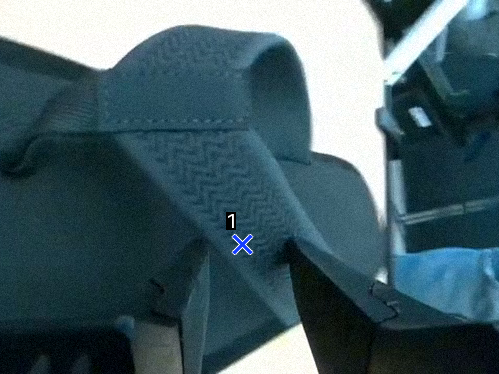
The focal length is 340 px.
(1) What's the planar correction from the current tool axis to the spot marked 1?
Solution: left by 0.3 centimetres, up by 0.6 centimetres
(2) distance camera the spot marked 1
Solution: 10.0 centimetres
